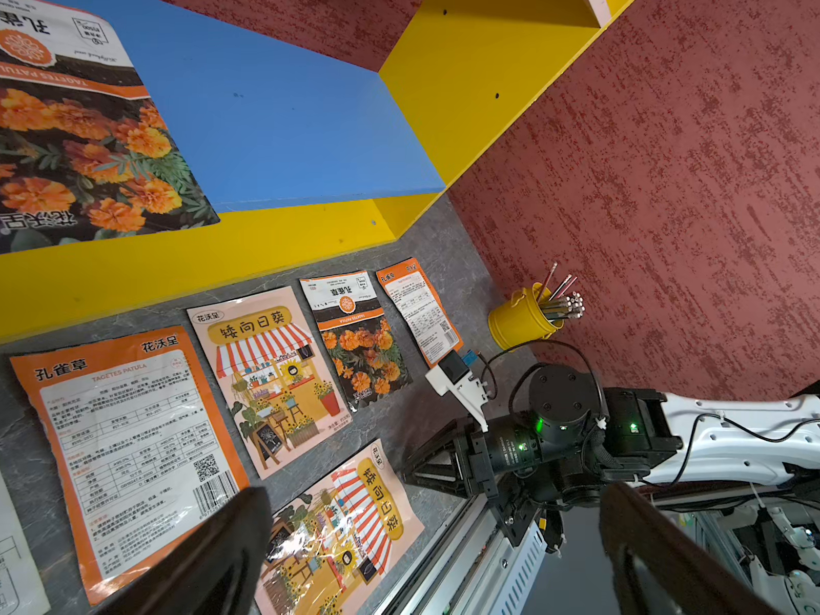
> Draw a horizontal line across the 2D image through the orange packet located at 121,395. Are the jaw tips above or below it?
The jaw tips appear below the orange packet located at 121,395 in the 2D image.
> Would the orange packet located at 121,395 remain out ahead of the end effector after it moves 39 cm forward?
nope
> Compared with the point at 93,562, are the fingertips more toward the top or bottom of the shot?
The fingertips are nearer the top of the shot than the point at 93,562.
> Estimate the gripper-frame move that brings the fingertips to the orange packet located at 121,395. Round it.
It's 26 cm left, 10 cm down and 16 cm forward.
